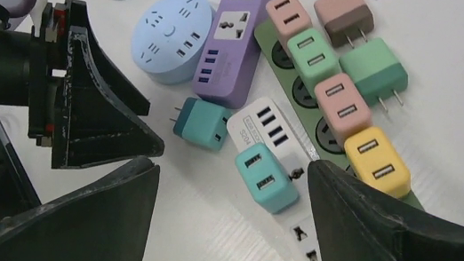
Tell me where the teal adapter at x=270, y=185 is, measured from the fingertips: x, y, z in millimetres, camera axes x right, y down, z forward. (24, 24, 81)
